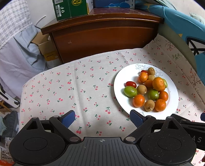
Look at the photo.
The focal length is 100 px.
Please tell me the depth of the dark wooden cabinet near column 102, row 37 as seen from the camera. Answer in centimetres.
33.6 centimetres, roughly.
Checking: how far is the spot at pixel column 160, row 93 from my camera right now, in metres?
The spot at pixel column 160, row 93 sits about 0.220 metres away.
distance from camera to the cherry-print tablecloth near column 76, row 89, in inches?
Looks like 10.8 inches.
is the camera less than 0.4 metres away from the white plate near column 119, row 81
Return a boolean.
true
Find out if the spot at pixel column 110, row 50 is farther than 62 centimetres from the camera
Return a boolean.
false
